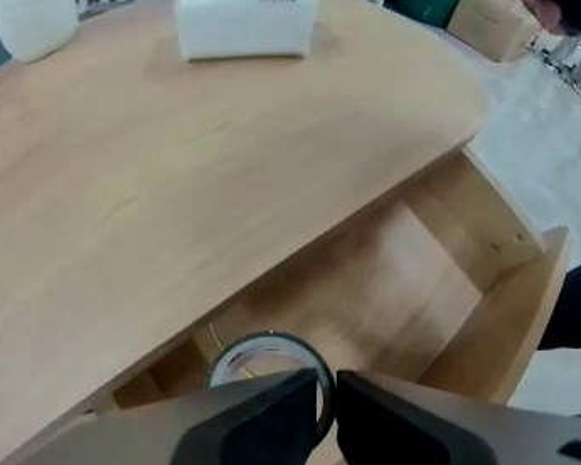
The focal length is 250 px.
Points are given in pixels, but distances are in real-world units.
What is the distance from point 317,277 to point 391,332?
79mm

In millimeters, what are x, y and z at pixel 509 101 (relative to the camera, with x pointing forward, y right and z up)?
(1242, 1421, 917)

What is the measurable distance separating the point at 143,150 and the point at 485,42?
273.4cm

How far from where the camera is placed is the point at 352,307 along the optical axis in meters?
0.199

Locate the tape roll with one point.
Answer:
(265, 347)

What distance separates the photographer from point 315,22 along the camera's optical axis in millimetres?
240

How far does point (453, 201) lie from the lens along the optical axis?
23.9 centimetres

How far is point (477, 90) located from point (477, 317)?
0.747 feet

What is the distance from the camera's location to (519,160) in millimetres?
959

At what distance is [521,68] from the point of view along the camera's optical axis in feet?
5.444

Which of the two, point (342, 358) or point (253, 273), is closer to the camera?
point (253, 273)

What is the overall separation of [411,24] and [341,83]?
256 millimetres

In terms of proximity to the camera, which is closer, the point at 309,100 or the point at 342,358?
the point at 309,100

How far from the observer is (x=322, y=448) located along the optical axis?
15.0cm

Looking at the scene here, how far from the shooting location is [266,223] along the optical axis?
0.357ft

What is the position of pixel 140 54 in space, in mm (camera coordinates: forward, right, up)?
(192, -137, 159)

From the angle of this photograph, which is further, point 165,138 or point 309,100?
point 309,100

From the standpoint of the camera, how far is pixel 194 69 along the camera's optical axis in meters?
0.174
